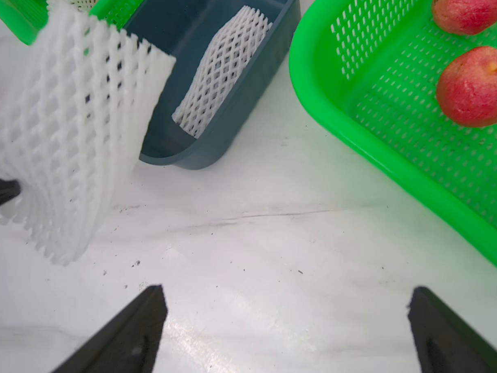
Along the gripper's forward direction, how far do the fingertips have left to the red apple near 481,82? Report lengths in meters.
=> 0.145
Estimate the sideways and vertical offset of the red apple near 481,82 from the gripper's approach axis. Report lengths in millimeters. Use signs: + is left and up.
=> (-145, 39)
